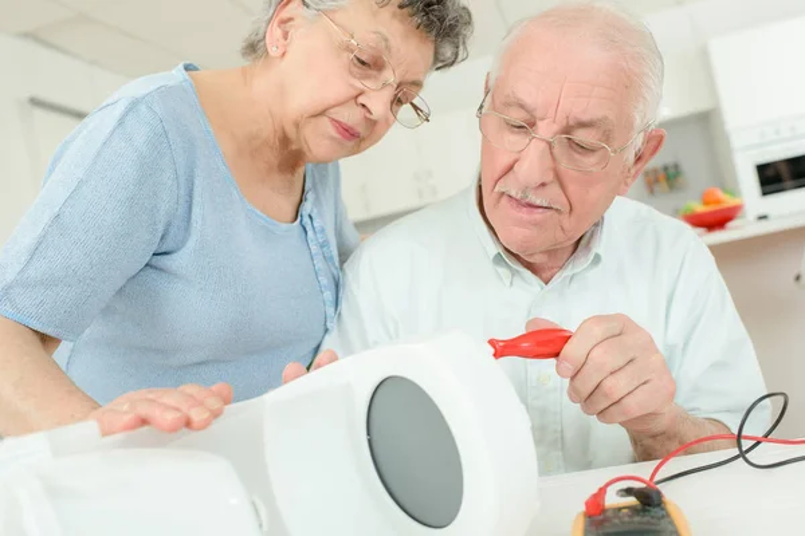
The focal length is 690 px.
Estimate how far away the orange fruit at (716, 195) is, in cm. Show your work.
Opposite edges: (700, 199), (728, 197)
Physical span ≈ 9.5 cm
Span in pixels = √((728 − 700)² + (199 − 197)²) = 28 px
Distance = focal length × physical span / span in pixels = 690 × 9.5 / 28 = 234.1 cm
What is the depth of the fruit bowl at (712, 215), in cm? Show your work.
Opposite edges: (682, 219), (742, 207)
Physical span ≈ 18.3 cm
Span in pixels = √((742 − 682)² + (219 − 207)²) = 61 px
Distance = focal length × physical span / span in pixels = 690 × 18.3 / 61 = 207.0 cm
